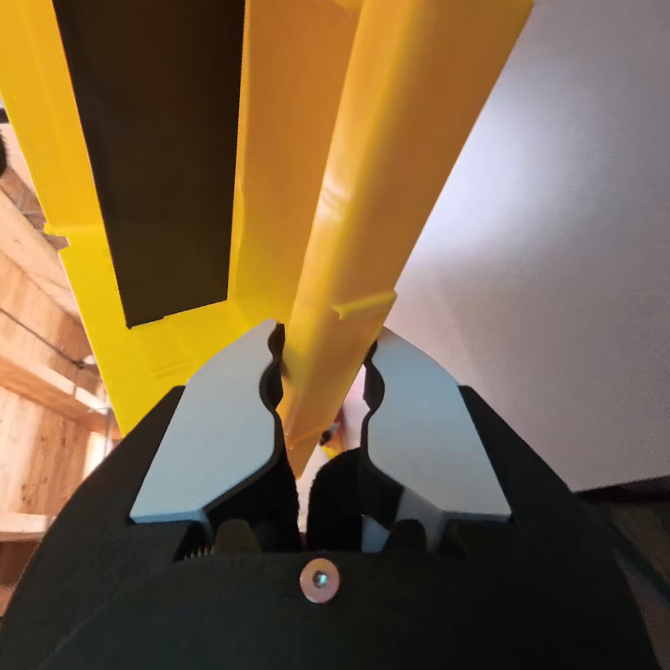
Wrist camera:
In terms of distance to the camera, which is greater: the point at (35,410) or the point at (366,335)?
the point at (35,410)
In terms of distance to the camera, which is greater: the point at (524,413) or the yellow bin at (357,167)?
the point at (524,413)
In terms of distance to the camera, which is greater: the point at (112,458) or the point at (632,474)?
the point at (632,474)
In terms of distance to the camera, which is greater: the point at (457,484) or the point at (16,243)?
the point at (16,243)
